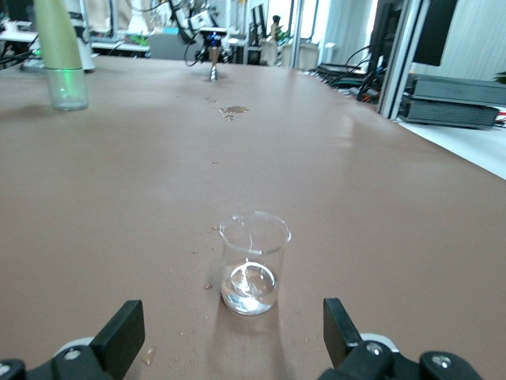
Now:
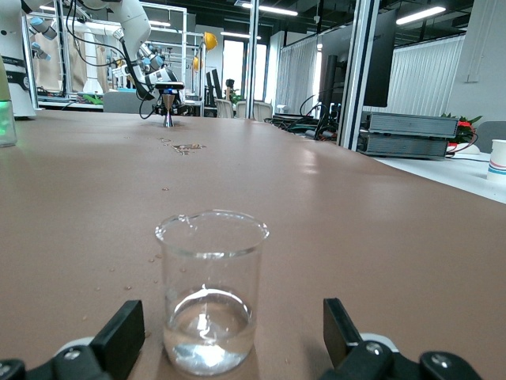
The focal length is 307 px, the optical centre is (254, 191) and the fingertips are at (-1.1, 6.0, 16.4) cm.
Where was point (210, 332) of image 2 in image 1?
[250, 291]
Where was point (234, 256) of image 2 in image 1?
[267, 253]
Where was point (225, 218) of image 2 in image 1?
[262, 219]
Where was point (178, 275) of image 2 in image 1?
[232, 256]
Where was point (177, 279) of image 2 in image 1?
[231, 258]
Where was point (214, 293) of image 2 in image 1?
[254, 265]
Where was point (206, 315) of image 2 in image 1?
[248, 278]
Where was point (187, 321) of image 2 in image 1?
[236, 282]
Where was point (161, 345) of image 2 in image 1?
[219, 294]
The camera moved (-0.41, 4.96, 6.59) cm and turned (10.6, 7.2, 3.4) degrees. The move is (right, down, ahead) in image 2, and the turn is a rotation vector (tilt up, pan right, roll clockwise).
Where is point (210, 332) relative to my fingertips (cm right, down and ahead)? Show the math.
In image 1: (250, 291)
Lens distortion: small
With the camera's turn undone = (250, 291) rotated by (-10.6, -7.2, -3.4) degrees = (217, 361)
Shift in y = 361 - 332 = 29 px
Pixels from centre = 361 - 191 = 170 px
Depth = (focal length * move down - pixels from centre * move ahead) / shift = (307 * 4.96 - 170 * 6.59) / 29 = (1522.72 - 1120.3) / 29 = 402.42 / 29 = 13.9 cm
Right of the camera = (x - centre x) * depth / focal length = (210 - 254) * 13.9 / 307 = -2.0 cm
Down from the camera = (y - centre y) * depth / focal length = (332 - 191) * 13.9 / 307 = 6.4 cm
Offset = (right, down, depth) - fingertips = (-2.0, 6.4, 13.9) - (-1.1, 6.0, 16.4) = (-0.9, 0.4, -2.5) cm
Between the fingers? maybe
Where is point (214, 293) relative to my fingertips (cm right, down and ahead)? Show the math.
In image 1: (254, 265)
Lens distortion: small
With the camera's turn undone = (254, 265) rotated by (-10.6, -7.2, -3.4) degrees = (220, 331)
Shift in y = 331 - 293 = 38 px
Pixels from centre = 331 - 191 = 140 px
Depth = (focal length * move down - pixels from centre * move ahead) / shift = (307 * 4.96 - 140 * 6.59) / 38 = (1522.72 - 922.6) / 38 = 600.12 / 38 = 15.8 cm
Right of the camera = (x - centre x) * depth / focal length = (214 - 254) * 15.8 / 307 = -2.1 cm
Down from the camera = (y - centre y) * depth / focal length = (293 - 191) * 15.8 / 307 = 5.2 cm
Offset = (right, down, depth) - fingertips = (-2.1, 5.2, 15.8) - (-1.1, 6.0, 16.4) = (-1.0, -0.8, -0.6) cm
Between the fingers? yes
